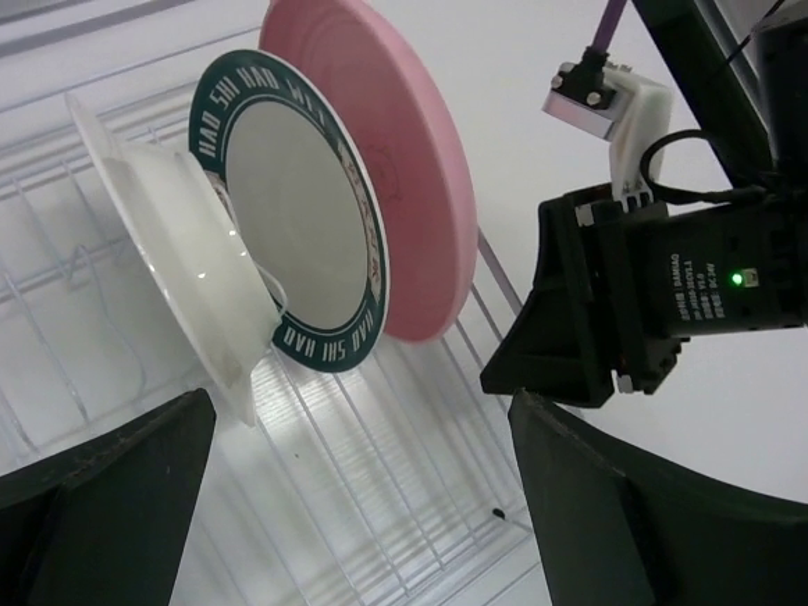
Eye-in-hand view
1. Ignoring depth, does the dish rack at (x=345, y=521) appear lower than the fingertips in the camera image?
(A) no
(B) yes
(B) yes
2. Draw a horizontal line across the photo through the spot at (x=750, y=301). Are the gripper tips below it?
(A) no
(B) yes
(B) yes
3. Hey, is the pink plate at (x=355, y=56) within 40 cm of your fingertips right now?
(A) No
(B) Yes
(B) Yes
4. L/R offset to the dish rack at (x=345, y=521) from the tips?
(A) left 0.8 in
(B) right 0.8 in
(A) left 0.8 in
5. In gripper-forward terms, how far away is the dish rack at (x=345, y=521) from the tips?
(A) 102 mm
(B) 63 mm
(B) 63 mm
